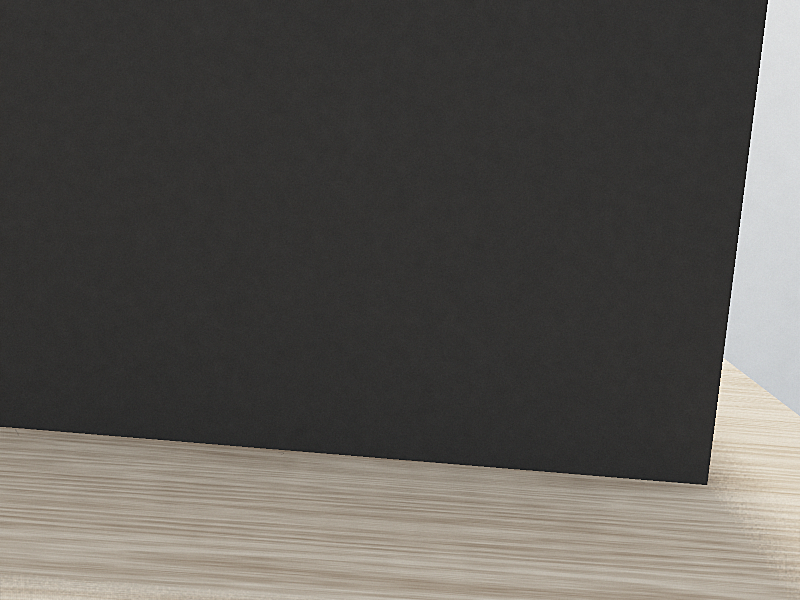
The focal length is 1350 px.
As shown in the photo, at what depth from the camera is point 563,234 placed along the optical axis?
426 millimetres

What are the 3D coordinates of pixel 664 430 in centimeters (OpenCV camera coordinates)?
(8.5, 4.2, 43.6)

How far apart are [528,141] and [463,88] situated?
26 millimetres

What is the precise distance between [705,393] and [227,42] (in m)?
0.188

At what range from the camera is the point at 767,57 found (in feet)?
8.871

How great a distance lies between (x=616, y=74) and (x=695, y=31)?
27 mm

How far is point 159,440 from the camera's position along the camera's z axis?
43.5cm

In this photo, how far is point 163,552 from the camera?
0.335 meters

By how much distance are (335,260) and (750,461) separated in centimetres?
16.6

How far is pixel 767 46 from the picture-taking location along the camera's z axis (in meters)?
2.701

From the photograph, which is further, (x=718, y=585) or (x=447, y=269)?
(x=447, y=269)

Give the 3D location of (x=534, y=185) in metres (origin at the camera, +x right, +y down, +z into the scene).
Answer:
(0.042, -0.036, 0.423)

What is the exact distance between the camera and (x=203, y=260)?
42.7cm

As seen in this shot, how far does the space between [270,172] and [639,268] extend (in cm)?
12.0

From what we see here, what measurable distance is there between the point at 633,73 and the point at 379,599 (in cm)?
18.9

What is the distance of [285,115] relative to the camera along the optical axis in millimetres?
420

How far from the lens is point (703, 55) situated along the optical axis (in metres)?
0.417

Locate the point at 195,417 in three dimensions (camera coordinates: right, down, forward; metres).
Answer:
(-0.066, 0.038, 0.435)

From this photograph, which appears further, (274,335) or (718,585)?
(274,335)

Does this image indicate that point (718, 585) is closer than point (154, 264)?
Yes

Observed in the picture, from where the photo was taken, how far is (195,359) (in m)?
0.432
